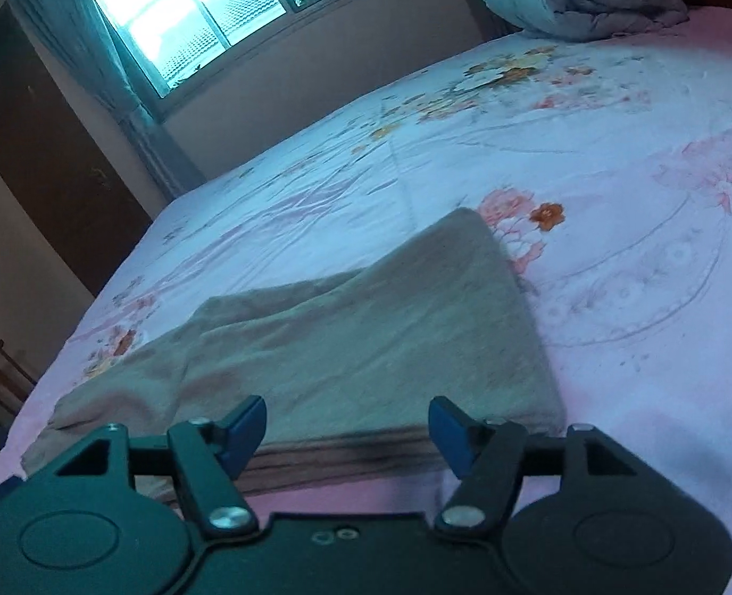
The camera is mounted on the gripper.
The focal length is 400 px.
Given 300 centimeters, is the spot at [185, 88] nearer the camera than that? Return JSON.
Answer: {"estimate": true}
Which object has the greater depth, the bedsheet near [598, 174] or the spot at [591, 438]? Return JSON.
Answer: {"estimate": "bedsheet near [598, 174]"}
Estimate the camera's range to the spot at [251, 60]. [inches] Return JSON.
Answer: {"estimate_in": 59.4}
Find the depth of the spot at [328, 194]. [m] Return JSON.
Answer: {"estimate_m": 0.560}
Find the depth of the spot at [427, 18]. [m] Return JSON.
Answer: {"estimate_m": 1.401}
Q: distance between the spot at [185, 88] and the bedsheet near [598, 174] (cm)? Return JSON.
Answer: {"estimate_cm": 188.9}
